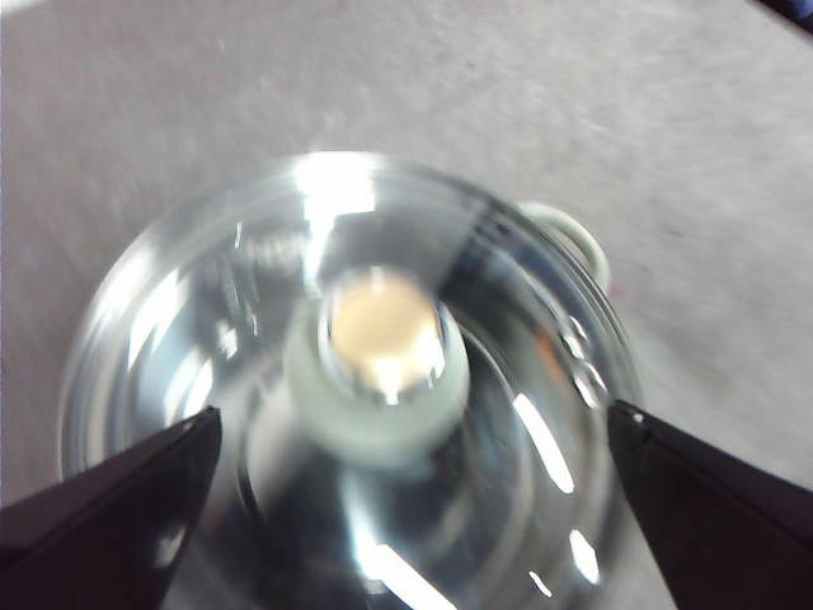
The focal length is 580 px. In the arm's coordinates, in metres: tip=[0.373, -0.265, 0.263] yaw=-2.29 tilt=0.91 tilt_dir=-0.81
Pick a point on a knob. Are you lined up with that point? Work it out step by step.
Knob: at (380, 348)
Spot straight below the gripper: (372, 555)
Gap right in the picture ≈ -0.006 m
Gap up in the picture ≈ 0.046 m
Picture right, in the arm's axes = (cos(yaw), sin(yaw)) = (cos(-2.29), sin(-2.29)) = (-0.659, -0.752)
Picture up, in the arm's axes = (-sin(yaw), cos(yaw)) = (0.752, -0.659)
Move = gap right × picture right + gap up × picture up = -0.006 × (-0.659, -0.752) + 0.046 × (0.752, -0.659) = (0.039, -0.026) m
Target = tip + move = (0.373, -0.265) + (0.039, -0.026) = (0.412, -0.291) m
Length of the move = √(0.039² + (-0.026)²) = 0.047 m
Lined up (within 0.02 m)? 0.047 ≥ 0.02, so no
